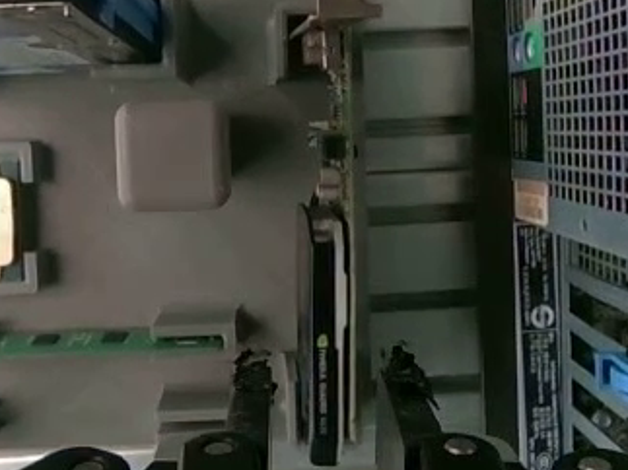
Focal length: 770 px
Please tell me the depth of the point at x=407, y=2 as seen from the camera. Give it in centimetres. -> Close to 33.7 cm.
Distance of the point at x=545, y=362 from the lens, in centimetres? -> 34.1 cm from the camera.
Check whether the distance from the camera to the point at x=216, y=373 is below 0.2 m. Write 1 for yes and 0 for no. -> 0
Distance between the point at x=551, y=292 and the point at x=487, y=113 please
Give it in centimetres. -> Looks like 8.2 cm.
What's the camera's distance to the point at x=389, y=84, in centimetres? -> 34.2 cm.
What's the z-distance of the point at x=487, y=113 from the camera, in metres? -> Around 0.328 m.
